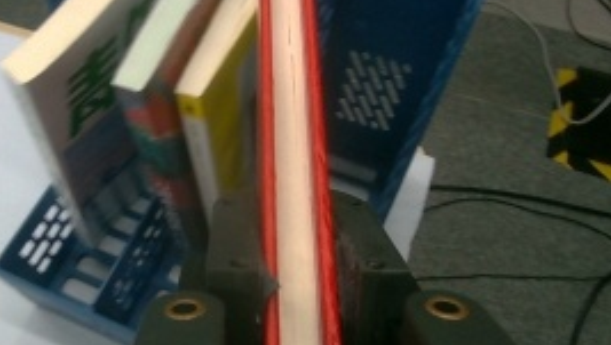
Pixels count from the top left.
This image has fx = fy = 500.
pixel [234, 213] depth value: 9.5 cm
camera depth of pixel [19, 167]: 47.3 cm
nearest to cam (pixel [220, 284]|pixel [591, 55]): pixel [220, 284]
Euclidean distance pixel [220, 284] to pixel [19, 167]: 48.7 cm
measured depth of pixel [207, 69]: 26.2 cm
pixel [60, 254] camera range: 41.5 cm
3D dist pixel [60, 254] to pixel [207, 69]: 25.8 cm
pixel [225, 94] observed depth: 28.6 cm
